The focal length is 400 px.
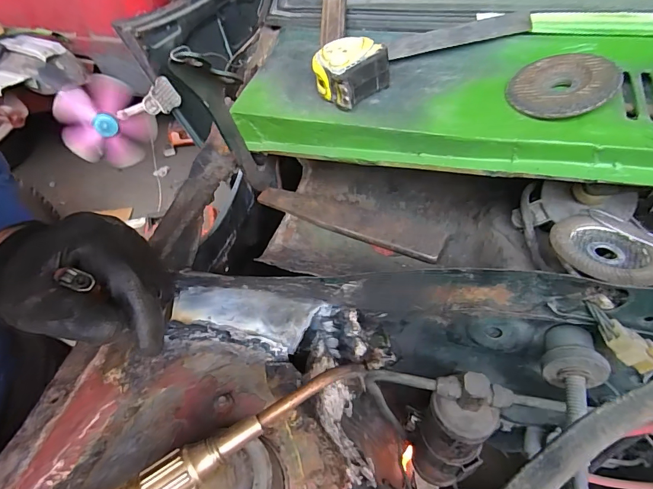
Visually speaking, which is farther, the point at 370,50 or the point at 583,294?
the point at 370,50

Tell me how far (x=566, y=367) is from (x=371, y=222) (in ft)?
0.787

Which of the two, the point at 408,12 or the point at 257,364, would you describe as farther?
the point at 408,12

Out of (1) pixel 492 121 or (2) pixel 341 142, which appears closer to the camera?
(1) pixel 492 121

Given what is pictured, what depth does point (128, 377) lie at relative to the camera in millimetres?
310

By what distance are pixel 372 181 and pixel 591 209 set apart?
0.809 ft

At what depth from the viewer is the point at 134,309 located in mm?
243

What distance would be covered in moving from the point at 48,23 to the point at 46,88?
0.503 m

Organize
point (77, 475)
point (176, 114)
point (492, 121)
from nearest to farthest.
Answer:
point (77, 475) → point (492, 121) → point (176, 114)

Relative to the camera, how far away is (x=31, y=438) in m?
0.256

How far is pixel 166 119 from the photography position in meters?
2.240

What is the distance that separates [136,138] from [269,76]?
112.8 centimetres

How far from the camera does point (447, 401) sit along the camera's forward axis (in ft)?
1.218

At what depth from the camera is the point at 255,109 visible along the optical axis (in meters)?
0.419

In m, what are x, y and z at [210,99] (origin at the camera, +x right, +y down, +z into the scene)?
(-0.102, -0.127, 0.351)

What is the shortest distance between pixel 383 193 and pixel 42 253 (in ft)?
1.205

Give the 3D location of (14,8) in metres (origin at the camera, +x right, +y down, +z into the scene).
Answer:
(-1.358, -1.028, 1.739)

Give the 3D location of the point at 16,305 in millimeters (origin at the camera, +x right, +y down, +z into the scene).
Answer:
(-181, 36, 233)

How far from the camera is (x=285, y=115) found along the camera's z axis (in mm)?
401

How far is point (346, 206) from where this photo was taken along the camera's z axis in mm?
503

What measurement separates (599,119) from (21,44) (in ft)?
6.368

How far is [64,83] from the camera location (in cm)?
149.4

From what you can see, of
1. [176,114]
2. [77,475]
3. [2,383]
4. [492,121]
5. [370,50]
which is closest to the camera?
[77,475]
